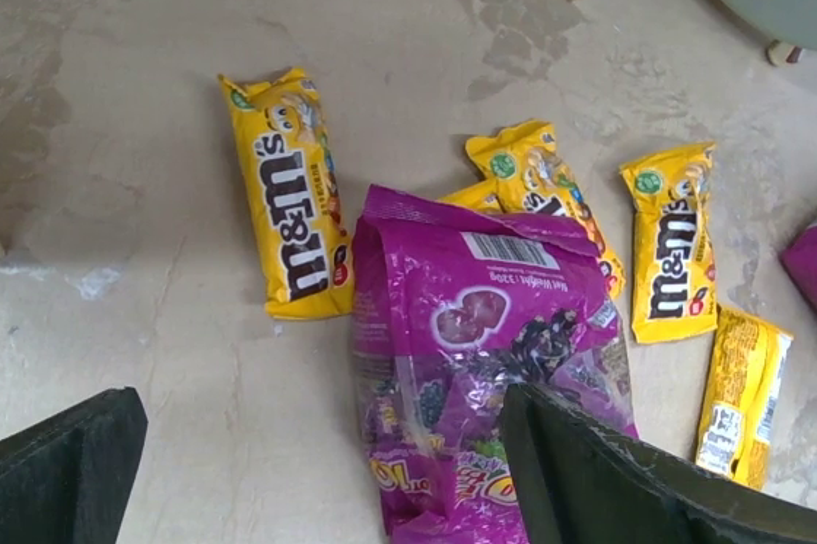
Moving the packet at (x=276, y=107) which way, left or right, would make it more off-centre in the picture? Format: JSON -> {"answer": "left"}
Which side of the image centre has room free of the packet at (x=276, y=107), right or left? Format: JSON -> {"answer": "right"}
